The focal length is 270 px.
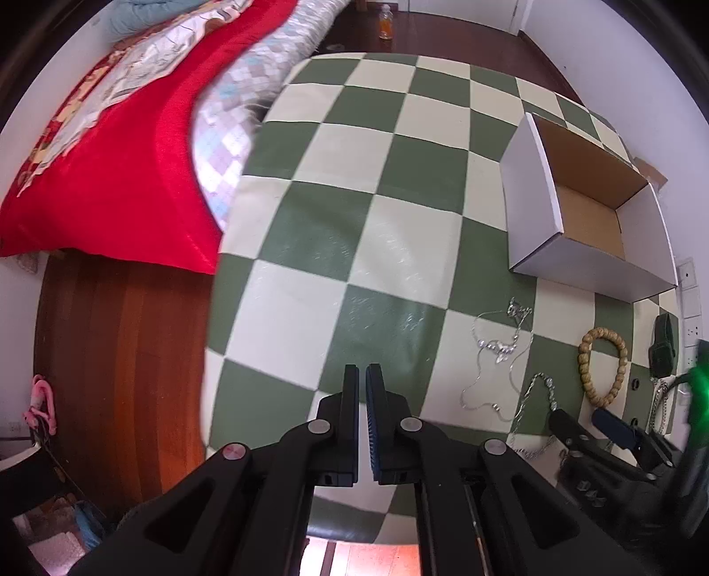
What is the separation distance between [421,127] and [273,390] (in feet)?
0.878

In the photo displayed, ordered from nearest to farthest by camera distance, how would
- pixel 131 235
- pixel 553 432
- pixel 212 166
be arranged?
1. pixel 553 432
2. pixel 212 166
3. pixel 131 235

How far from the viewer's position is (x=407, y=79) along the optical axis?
0.802 feet

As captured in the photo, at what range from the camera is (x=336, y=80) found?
0.817 ft

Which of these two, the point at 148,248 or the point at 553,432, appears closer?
the point at 553,432

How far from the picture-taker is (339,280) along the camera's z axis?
194mm

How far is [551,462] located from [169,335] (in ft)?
2.809

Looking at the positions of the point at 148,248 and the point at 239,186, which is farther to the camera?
the point at 148,248

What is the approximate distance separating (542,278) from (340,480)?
0.208 m

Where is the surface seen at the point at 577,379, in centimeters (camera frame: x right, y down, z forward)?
(18.6, 6.6, 16.6)

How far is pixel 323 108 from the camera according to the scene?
23.6 centimetres

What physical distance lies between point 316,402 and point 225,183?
0.253 meters

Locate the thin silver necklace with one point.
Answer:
(501, 350)

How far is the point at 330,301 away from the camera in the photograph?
0.626 ft

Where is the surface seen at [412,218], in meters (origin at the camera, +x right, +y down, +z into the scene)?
(0.043, -0.064, 0.202)

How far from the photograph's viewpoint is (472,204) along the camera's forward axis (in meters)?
0.202

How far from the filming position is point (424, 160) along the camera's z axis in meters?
0.214

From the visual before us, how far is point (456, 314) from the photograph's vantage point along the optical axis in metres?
0.184
